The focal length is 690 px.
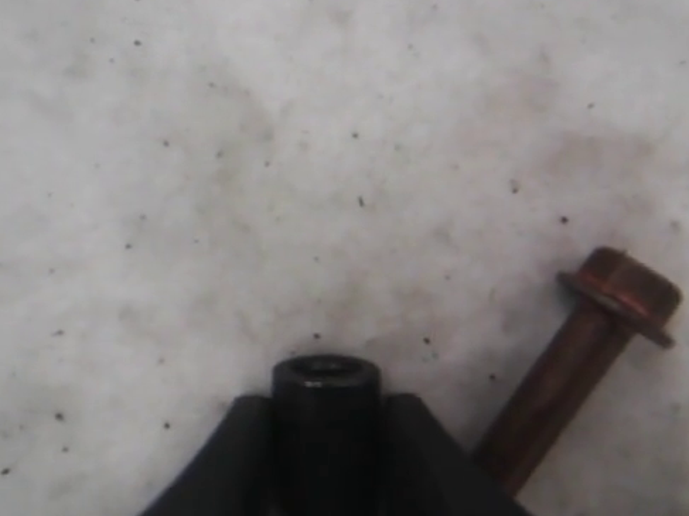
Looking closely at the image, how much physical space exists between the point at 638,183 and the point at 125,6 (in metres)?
0.094

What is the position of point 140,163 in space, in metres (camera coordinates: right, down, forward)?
(-0.035, -0.016, 0.118)

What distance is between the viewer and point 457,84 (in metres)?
0.121

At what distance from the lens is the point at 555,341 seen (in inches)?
4.68

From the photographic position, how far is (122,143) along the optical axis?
11.7 centimetres

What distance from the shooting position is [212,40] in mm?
117

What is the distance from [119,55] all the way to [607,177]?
0.285ft

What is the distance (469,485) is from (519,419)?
34 millimetres

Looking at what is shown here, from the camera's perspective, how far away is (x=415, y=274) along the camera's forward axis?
0.123 m

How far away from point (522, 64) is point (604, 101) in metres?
0.016

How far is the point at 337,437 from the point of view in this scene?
105 millimetres

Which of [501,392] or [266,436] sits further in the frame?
[501,392]

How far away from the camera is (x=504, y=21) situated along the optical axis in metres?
0.120

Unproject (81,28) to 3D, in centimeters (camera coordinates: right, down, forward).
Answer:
(-4.4, -3.8, 11.5)

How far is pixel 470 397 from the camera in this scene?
0.126m
